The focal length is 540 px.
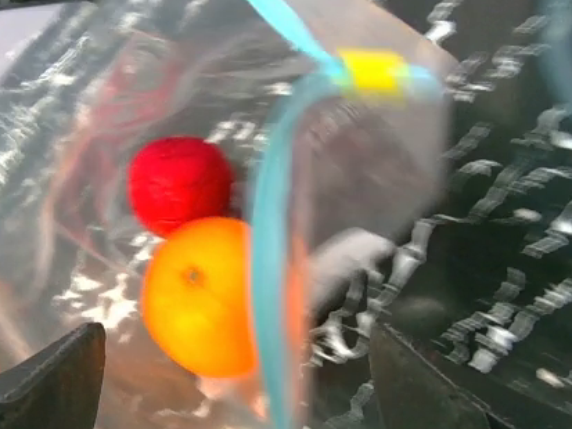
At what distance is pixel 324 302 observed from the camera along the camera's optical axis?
1.093 ft

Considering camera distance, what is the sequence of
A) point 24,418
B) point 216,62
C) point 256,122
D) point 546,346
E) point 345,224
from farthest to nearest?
1. point 216,62
2. point 256,122
3. point 345,224
4. point 546,346
5. point 24,418

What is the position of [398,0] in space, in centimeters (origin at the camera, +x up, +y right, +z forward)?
(14.4, 7.5, 38.8)

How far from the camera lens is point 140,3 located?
1.507 feet

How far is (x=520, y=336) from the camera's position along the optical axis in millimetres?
297

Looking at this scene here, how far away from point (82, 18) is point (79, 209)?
0.179 meters

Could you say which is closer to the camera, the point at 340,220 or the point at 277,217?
the point at 277,217

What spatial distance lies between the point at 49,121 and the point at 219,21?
6.44 inches

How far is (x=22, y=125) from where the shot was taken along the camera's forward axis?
1.499 ft

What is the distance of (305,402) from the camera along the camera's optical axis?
1.039ft

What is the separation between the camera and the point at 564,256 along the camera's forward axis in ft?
1.000

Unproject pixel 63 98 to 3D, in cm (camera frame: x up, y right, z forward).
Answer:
(9.7, -18.8, 45.2)

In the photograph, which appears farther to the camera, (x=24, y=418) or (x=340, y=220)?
(x=340, y=220)

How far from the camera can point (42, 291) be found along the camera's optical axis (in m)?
0.396

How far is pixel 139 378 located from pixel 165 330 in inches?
5.37

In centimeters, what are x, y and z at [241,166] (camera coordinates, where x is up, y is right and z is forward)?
(3.2, -3.1, 38.1)

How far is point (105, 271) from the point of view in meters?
0.386

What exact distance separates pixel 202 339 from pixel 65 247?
8.70 inches

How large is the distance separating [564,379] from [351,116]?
19.9 cm

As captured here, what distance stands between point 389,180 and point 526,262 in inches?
3.62

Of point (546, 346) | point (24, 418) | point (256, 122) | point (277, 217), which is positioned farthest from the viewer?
point (256, 122)

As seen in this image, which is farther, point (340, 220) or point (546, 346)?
point (340, 220)

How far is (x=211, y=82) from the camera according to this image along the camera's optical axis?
412 millimetres
